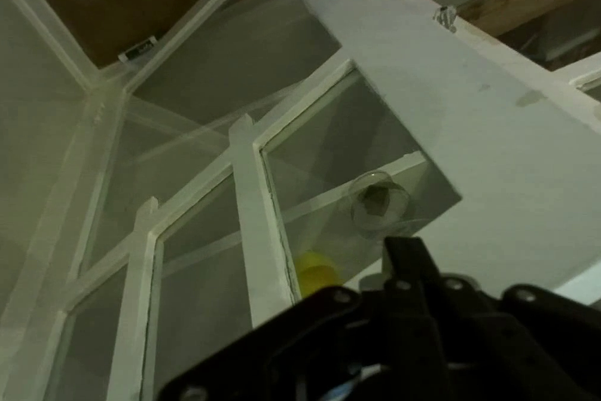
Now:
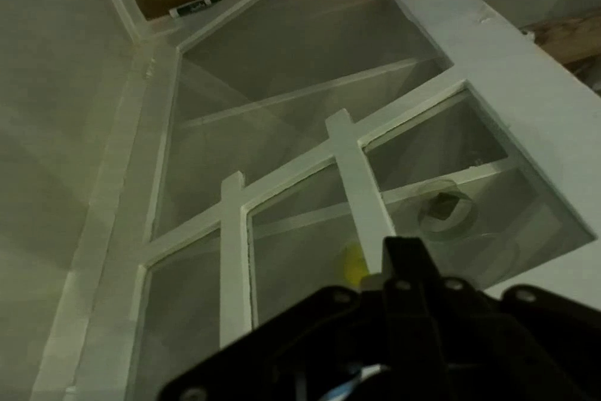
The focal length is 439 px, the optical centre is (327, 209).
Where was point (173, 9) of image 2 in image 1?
[122, 54]
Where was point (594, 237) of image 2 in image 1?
[460, 197]
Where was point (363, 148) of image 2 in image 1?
[261, 150]
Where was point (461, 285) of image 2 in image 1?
on the gripper
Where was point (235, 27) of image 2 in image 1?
[186, 61]
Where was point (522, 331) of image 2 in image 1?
on the gripper
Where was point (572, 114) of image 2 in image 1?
[443, 69]
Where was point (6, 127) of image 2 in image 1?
out of view
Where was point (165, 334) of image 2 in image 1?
[78, 382]
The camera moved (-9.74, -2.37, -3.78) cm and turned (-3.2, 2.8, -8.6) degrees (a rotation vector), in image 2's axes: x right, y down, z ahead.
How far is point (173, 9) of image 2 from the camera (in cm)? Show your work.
Match in image 1: (122, 54)
Lens distortion: small
Corrected for the turn = (122, 54) rotated by (3.2, -2.8, 8.6) degrees = (119, -10)
Shift in x = 119 - 173 = -54 px
Pixels from centre = 119 - 327 = -208 px
Depth = (focal length * move right - pixels from centre * move ahead) / shift = (439 * (-9.74) - (-208) * (-3.78)) / (-54) = (-4275.86 - 786.24) / (-54) = -5062.1 / (-54) = 93.7 cm
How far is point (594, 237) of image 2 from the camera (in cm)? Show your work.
Match in image 1: (460, 197)
Lens distortion: small
Corrected for the turn = (460, 197) rotated by (3.2, -2.8, 8.6) degrees = (439, 191)
Shift in x = 439 - 594 = -155 px
Pixels from centre = 439 - 327 = 112 px
Depth = (focal length * move right - pixels from centre * move ahead) / shift = (439 * (-9.74) - 112 * (-3.78)) / (-155) = (-4275.86 - (-423.36)) / (-155) = -3852.5 / (-155) = 24.9 cm
